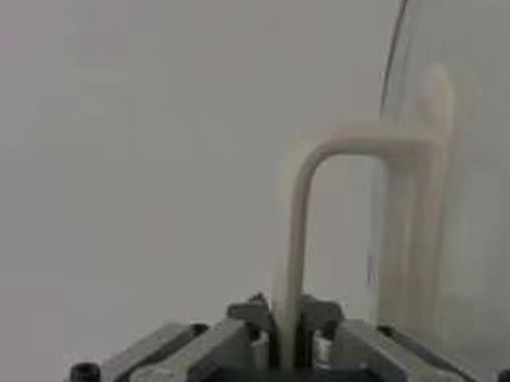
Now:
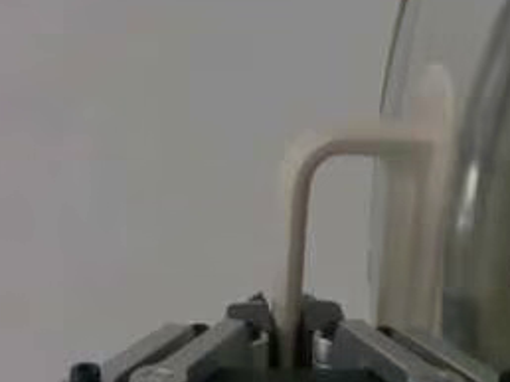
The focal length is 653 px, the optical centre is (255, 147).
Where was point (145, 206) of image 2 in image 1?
out of view
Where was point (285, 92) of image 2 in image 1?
out of view
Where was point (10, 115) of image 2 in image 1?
out of view
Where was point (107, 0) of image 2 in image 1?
out of view
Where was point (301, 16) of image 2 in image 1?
out of view
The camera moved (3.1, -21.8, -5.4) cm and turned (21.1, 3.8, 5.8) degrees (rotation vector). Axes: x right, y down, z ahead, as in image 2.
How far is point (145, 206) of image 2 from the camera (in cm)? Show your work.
Match in image 1: out of view, so can't triangulate
Estimated depth ≈ 49.5 cm
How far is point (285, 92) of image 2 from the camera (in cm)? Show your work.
Match in image 1: out of view, so can't triangulate
Estimated depth ≈ 48.5 cm
